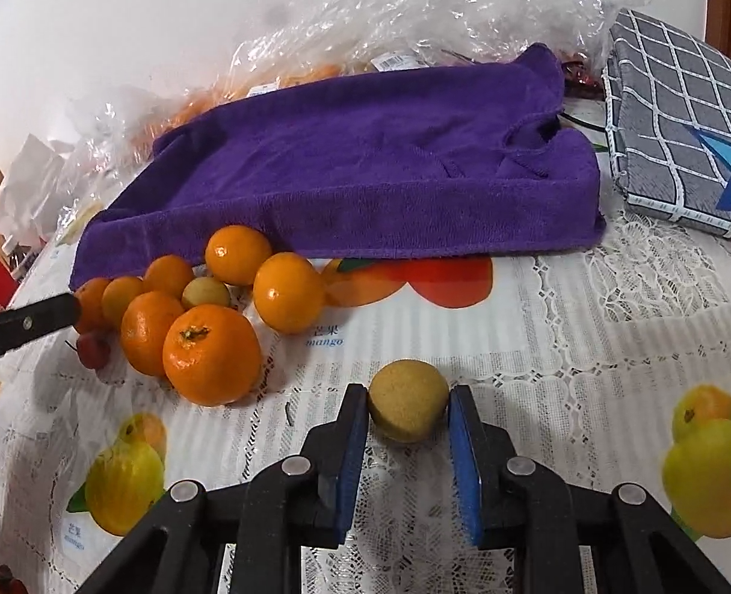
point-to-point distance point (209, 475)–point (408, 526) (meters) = 0.080
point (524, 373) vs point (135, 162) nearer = point (524, 373)
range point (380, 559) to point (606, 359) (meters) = 0.110
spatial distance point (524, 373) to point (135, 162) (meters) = 0.459
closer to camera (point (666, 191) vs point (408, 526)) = point (408, 526)
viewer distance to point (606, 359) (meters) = 0.120
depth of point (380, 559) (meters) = 0.095
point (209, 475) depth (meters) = 0.127
